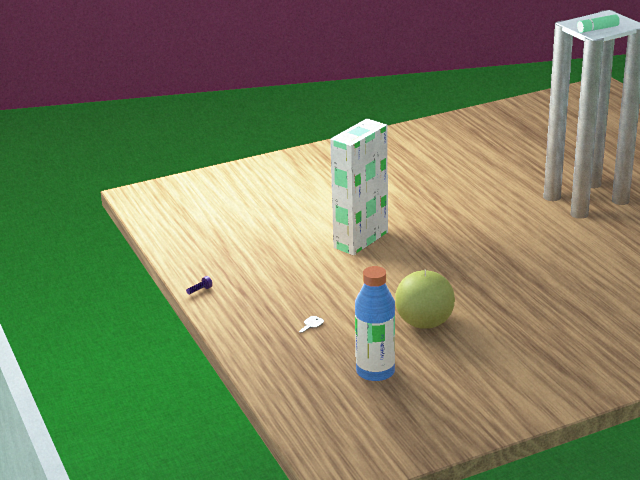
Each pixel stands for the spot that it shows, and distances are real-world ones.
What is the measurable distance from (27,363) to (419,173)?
4.243 ft

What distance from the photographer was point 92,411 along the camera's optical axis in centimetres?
284.9

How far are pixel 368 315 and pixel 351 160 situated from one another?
1.094 feet

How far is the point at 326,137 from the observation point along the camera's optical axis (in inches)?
160.89

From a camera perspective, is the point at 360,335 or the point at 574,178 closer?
the point at 360,335

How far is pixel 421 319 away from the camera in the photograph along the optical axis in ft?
5.649

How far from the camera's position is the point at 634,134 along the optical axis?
1.996m

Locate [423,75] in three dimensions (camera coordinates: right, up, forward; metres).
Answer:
(0.377, 0.600, 4.519)

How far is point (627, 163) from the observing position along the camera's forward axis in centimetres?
201.9

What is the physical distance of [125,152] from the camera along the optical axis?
158.84 inches

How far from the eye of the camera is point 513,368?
1.671m

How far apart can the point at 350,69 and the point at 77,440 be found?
84.11 inches

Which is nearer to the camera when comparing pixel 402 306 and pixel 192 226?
pixel 402 306

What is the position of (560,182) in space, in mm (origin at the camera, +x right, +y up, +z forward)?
(400, 96, 2063)

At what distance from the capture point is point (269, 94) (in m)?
4.411

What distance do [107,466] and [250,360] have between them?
1.089 metres
